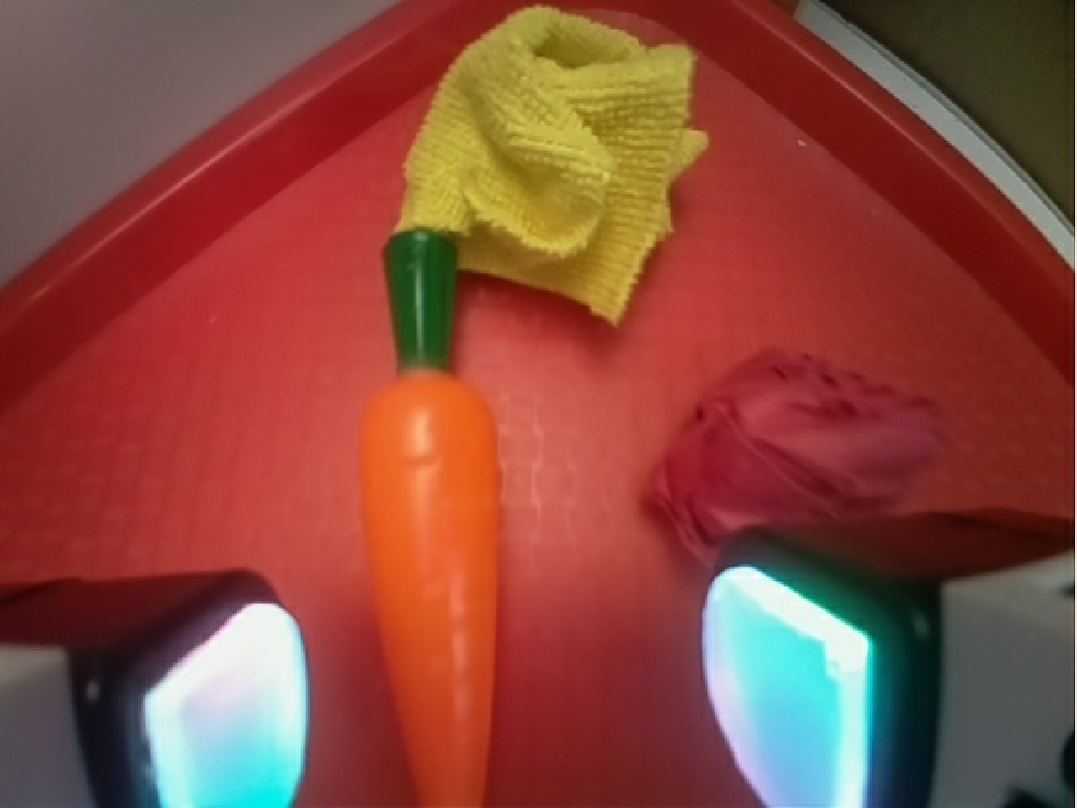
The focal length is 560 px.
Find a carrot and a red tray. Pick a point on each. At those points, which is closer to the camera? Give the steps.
Carrot: pixel (428, 450), depth: about 11.2 cm
Red tray: pixel (196, 349), depth: about 13.9 cm
Comparison: 11.2 < 13.9
Closer: carrot
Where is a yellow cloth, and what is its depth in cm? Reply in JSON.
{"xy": [551, 147], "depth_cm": 10.5}
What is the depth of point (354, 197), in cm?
15.0
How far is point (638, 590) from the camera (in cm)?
12.6
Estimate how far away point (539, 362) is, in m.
0.139
